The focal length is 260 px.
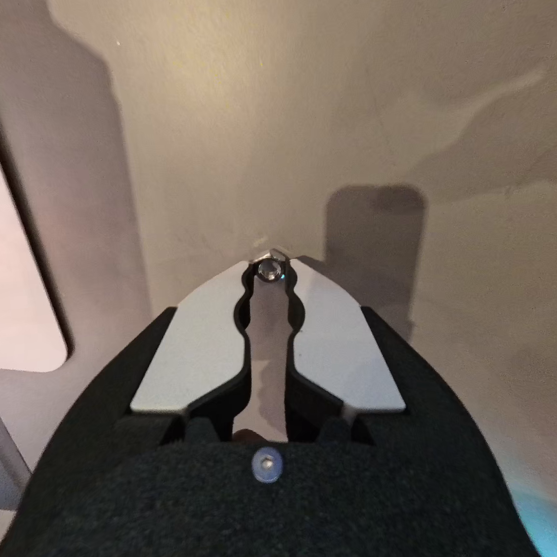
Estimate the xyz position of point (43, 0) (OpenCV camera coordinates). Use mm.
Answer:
(-93, -110, 103)

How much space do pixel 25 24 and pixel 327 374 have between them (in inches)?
7.04

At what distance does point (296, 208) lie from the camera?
13.6 centimetres

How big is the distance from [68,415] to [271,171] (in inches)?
4.65

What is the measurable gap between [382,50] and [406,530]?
0.148 m

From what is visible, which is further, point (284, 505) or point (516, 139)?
point (516, 139)

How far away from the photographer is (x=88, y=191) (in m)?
0.135

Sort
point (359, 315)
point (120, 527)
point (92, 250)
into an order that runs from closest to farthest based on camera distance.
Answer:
point (120, 527) < point (359, 315) < point (92, 250)

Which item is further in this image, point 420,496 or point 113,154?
point 113,154

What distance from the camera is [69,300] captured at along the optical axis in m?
0.165

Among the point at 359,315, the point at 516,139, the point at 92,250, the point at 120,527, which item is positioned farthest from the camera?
the point at 92,250

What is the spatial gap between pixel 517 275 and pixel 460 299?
0.030 meters

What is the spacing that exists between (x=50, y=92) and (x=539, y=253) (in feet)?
0.823

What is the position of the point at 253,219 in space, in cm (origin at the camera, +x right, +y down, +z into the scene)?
(-1.4, -3.1, 13.9)

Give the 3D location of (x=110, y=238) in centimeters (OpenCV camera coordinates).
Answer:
(-9.5, -2.3, 14.6)

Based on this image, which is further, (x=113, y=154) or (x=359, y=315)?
(x=113, y=154)

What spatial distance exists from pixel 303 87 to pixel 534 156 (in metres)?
0.108

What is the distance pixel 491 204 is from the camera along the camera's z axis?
13.2 centimetres

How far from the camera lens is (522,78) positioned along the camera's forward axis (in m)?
0.110

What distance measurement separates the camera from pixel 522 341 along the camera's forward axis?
0.167 meters

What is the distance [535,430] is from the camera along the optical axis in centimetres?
20.2

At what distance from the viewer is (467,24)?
0.340ft

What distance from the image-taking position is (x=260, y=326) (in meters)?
0.169
